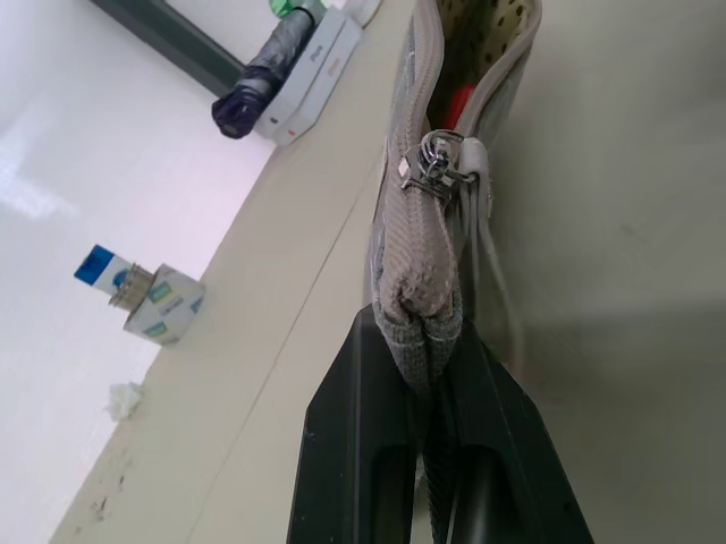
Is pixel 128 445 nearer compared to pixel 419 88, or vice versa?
pixel 419 88

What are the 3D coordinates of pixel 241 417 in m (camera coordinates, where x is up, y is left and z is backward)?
(-0.089, 0.074, -0.275)

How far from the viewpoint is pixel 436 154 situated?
0.280ft

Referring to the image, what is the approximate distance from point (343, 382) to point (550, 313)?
0.267 ft

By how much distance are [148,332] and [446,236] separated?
1.724ft

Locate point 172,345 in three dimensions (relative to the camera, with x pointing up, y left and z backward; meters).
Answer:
(-0.086, 0.226, -0.534)

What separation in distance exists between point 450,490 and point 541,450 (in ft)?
0.046

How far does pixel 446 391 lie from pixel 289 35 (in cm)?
61.6

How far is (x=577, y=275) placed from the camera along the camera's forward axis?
123mm

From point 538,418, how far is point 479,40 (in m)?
0.112

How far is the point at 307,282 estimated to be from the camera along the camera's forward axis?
0.300m

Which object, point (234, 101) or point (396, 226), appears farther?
point (234, 101)

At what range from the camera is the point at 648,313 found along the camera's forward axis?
10.1cm

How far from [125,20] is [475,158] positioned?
98.6cm

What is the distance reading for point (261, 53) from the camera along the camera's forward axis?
1.850 feet

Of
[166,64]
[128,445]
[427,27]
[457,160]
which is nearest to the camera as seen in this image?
[457,160]

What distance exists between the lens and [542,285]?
0.132 metres

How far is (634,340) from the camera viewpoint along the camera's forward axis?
0.100 metres

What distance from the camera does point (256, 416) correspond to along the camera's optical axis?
25.6cm

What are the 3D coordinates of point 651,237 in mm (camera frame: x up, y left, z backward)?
(9, -72, -110)

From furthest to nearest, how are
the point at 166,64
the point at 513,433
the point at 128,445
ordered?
the point at 166,64 > the point at 128,445 > the point at 513,433

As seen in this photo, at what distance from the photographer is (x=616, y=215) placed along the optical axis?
122 millimetres

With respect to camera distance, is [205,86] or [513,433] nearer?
[513,433]
